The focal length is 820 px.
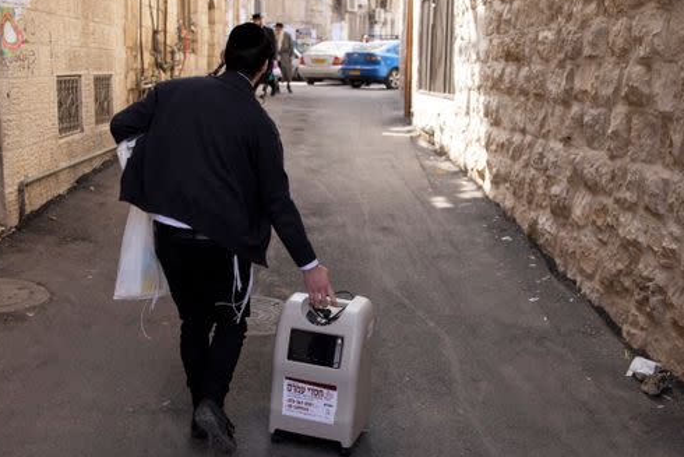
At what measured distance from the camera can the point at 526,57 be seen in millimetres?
7161

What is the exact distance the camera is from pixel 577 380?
4.61 metres

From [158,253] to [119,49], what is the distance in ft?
24.6

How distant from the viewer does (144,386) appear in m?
4.33

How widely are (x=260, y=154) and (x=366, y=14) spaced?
43723mm

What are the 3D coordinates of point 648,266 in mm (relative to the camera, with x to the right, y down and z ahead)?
(1694, 207, 4713)

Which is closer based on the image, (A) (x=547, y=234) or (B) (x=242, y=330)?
(B) (x=242, y=330)

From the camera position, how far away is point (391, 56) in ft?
80.9

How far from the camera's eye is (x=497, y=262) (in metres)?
6.61

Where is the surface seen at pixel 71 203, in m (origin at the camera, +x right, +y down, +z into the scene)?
(-2.75, -0.25, 8.12)

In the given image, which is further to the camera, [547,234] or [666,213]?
[547,234]

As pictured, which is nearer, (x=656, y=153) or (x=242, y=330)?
(x=242, y=330)

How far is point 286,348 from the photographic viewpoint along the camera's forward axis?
3576mm

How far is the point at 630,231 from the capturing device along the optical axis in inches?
194

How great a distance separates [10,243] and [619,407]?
4855mm

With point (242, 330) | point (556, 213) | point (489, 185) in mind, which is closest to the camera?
point (242, 330)

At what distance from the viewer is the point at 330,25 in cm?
4075

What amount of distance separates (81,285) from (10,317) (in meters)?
0.81

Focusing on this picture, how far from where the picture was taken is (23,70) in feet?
23.3

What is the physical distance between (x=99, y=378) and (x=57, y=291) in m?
1.59

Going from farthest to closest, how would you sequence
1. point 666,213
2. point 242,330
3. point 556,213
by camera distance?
1. point 556,213
2. point 666,213
3. point 242,330

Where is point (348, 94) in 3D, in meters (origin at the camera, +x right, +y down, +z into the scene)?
(0.15, -3.57, 21.71)

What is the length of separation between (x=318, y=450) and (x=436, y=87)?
9261 millimetres
